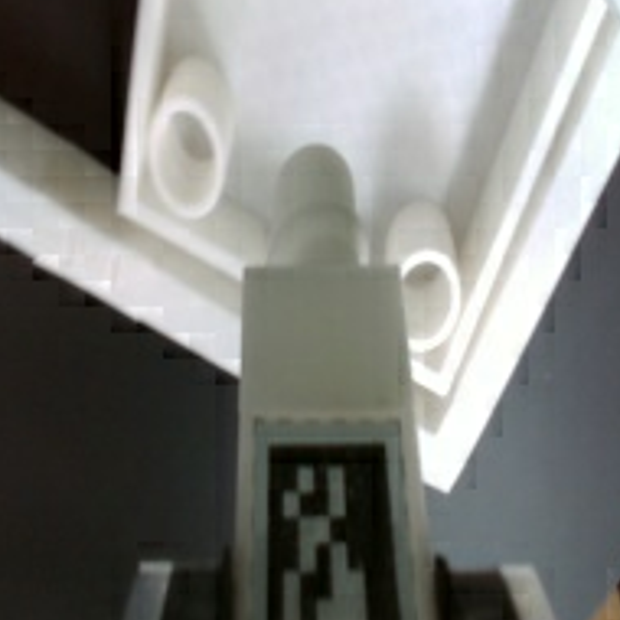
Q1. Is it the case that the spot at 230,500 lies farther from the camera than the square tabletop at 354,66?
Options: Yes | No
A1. Yes

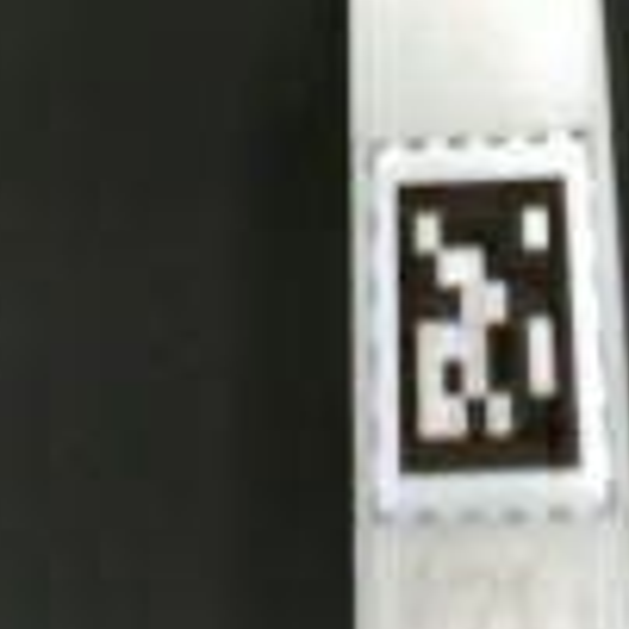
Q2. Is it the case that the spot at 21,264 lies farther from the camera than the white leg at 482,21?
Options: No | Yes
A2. Yes

